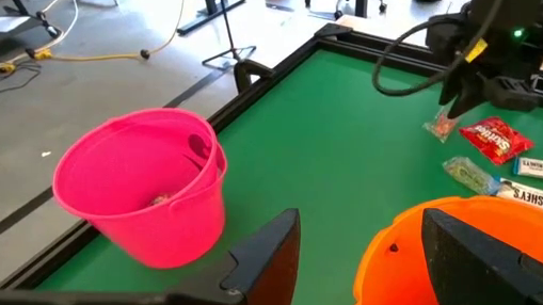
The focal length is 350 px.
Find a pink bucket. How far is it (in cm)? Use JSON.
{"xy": [141, 171], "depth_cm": 38.8}
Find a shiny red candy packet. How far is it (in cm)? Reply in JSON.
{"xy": [499, 141], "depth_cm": 47.3}
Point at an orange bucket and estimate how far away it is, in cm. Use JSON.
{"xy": [395, 295], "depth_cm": 27.4}
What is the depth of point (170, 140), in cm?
38.9
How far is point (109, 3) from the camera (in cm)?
307.3
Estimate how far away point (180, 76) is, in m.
2.200
